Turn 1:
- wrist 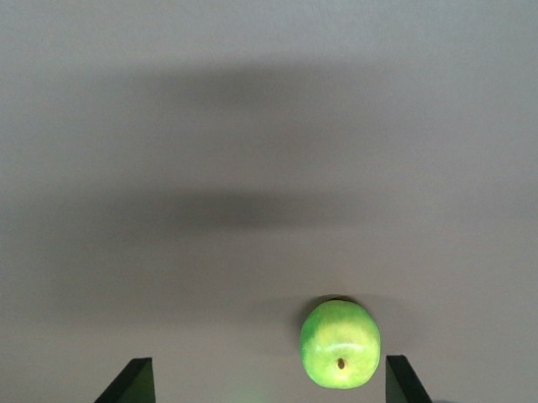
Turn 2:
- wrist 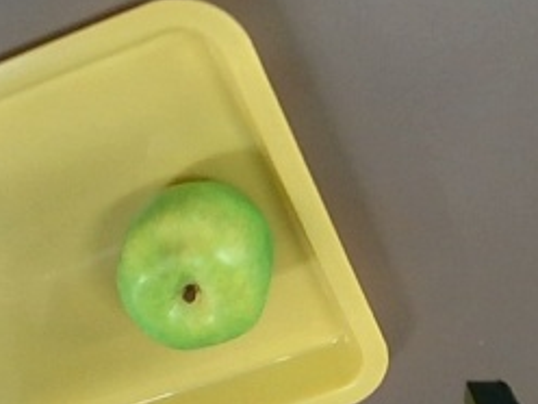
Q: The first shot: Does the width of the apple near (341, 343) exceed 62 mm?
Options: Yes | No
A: Yes
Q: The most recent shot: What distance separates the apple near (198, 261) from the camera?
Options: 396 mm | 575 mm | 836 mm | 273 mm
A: 396 mm
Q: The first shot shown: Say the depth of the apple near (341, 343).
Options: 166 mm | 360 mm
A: 360 mm
